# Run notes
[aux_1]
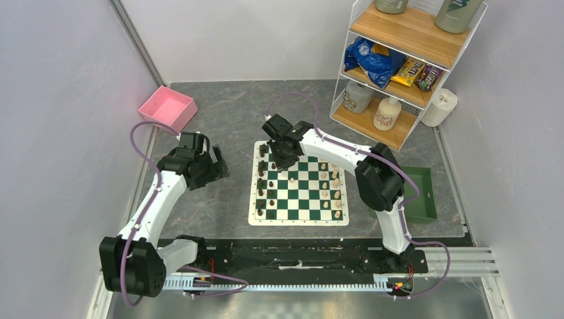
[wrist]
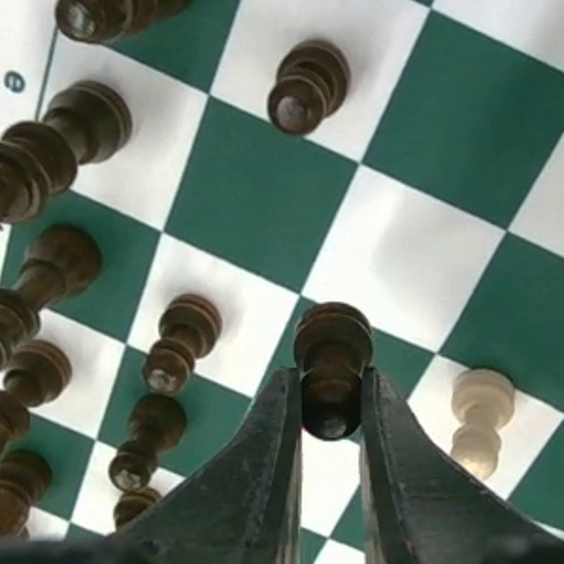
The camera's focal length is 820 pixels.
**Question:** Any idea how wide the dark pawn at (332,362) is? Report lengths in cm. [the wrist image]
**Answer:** 1.1 centimeters

